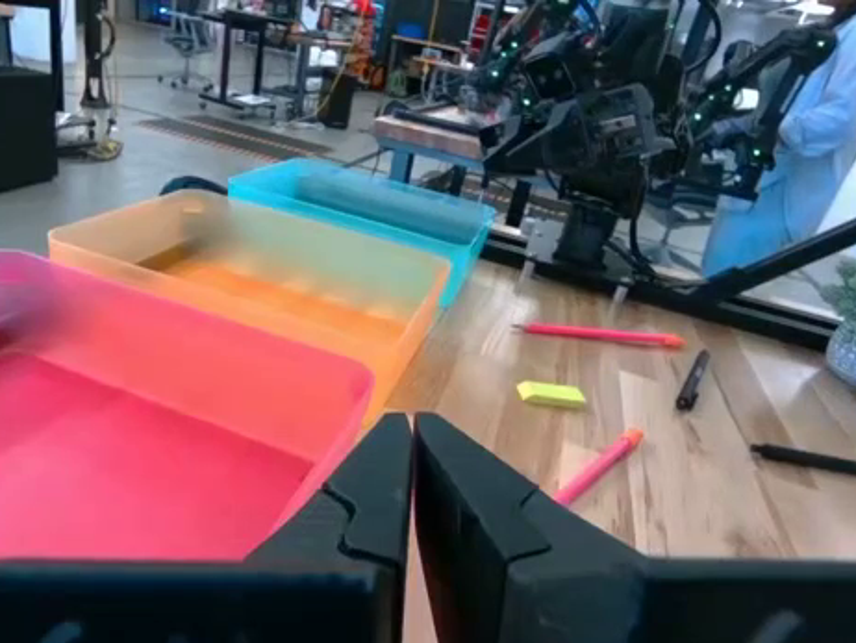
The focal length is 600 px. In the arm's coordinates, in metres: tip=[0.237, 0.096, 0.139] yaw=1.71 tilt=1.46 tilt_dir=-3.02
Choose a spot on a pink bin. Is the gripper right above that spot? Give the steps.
Pink bin: at (25, 414)
Going straight down, the gripper lands: below the picture
Error right in the picture ≈ -0.179 m
Error up in the picture ≈ 0.191 m
Picture right, in the arm's axes = (cos(yaw), sin(yaw)) = (cos(1.71), sin(1.71)) = (-0.139, 0.990)
Picture up, in the arm's axes = (-sin(yaw), cos(yaw)) = (-0.990, -0.139)
Move = error right × picture right + error up × picture up = -0.179 × (-0.139, 0.990) + 0.191 × (-0.990, -0.139) = (-0.164, -0.204) m
Target = tip + move = (0.237, 0.096) + (-0.164, -0.204) = (0.073, -0.108) m
Length of the move = √((-0.164)² + (-0.204)²) = 0.262 m
Lined up (within 0.02 m)? 0.262 ≥ 0.02, so no
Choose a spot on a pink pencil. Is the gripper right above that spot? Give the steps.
Pink pencil: at (627, 443)
Going straight down, the gripper lands: below the picture
Error right in the picture ≈ 0.193 m
Error up in the picture ≈ 0.245 m
Picture right, in the arm's axes = (cos(yaw), sin(yaw)) = (cos(1.71), sin(1.71)) = (-0.139, 0.990)
Picture up, in the arm's axes = (-sin(yaw), cos(yaw)) = (-0.990, -0.139)
Move = error right × picture right + error up × picture up = 0.193 × (-0.139, 0.990) + 0.245 × (-0.990, -0.139) = (-0.269, 0.157) m
Target = tip + move = (0.237, 0.096) + (-0.269, 0.157) = (-0.032, 0.253) m
Length of the move = √((-0.269)² + 0.157²) = 0.311 m
Lined up (within 0.02 m)? 0.311 ≥ 0.02, so no
